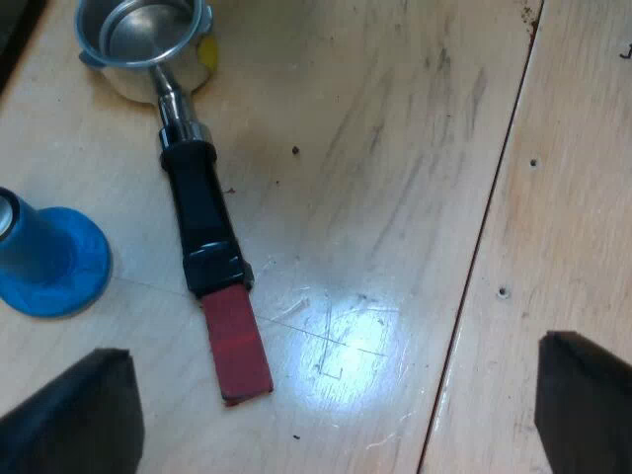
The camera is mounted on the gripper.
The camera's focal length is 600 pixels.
Find the distance between the blue tamper at column 55, row 266 and the camera.
24.9 centimeters
I'm wondering how far point column 554, row 343 is from point column 153, row 235.
21.5 centimeters
Between the blue tamper at column 55, row 266 and point column 269, row 182, how far is it?
10.4 centimeters
Please report the distance between the lens and point column 269, row 182.
29.6 centimeters
Please report the distance between the lens and point column 32, row 230.
22.2 centimeters
point column 251, row 317 vs point column 554, row 343, which is further away
point column 251, row 317
